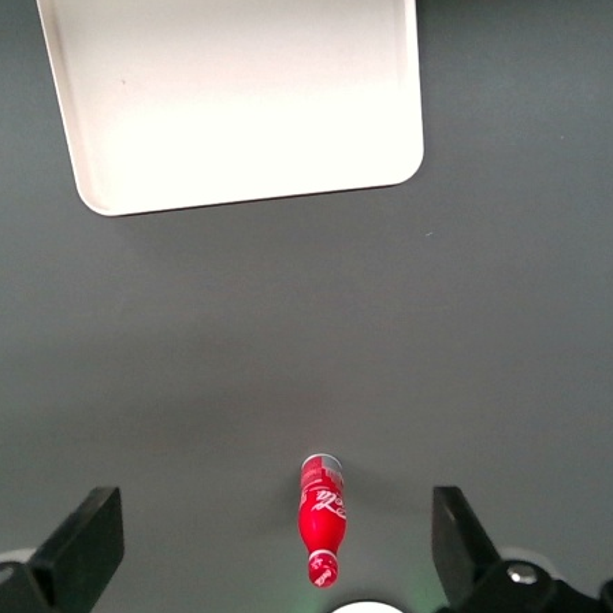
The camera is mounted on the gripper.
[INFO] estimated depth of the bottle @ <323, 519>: 0.55 m.
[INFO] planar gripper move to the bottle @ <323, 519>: Right by 0.03 m, then down by 0.21 m.
